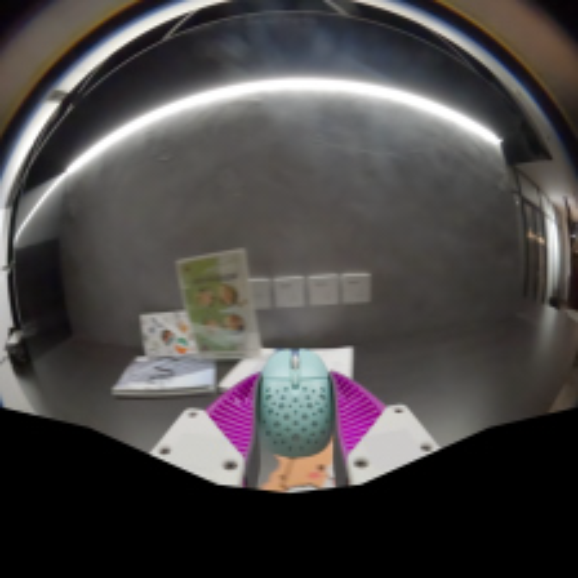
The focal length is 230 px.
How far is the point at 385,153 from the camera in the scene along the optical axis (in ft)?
2.033

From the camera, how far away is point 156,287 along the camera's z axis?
70.1 centimetres

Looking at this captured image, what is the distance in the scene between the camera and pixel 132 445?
0.266 m

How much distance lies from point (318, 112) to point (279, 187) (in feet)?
1.089

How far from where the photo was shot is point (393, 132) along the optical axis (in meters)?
0.605

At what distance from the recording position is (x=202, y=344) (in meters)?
0.651

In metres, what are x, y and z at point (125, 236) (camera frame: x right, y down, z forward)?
(-0.626, -0.199, 0.672)

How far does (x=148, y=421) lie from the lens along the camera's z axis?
0.351 meters

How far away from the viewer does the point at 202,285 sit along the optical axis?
61.8 cm

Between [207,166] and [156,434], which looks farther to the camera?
[207,166]

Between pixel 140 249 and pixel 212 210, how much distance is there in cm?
31.5

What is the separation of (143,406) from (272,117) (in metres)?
0.943

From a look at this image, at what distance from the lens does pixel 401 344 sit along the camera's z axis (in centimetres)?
66.9

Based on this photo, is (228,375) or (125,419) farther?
(228,375)

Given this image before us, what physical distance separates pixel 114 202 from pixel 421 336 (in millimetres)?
1294

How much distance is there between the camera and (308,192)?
0.648m

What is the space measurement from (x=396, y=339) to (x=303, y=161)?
67.0 centimetres

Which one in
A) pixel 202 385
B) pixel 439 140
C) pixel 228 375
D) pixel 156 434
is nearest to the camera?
pixel 156 434

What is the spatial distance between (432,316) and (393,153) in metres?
0.598

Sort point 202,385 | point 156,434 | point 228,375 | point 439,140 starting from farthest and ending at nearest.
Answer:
point 439,140
point 228,375
point 202,385
point 156,434

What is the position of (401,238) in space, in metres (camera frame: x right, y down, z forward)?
(0.366, -0.163, 0.664)

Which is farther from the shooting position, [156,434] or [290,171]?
[290,171]

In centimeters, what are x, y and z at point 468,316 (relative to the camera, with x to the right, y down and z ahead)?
(73.5, 11.4, 70.1)
